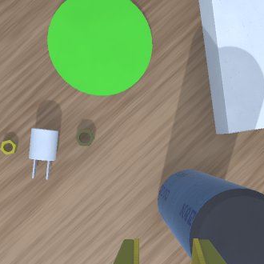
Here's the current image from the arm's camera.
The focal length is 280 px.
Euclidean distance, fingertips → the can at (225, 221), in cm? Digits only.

7.6

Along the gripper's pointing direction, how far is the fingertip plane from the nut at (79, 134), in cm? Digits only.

17.1

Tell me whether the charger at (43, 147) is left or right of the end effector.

left

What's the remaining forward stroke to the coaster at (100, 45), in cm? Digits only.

20.4

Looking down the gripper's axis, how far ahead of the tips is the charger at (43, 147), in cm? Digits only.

15.0

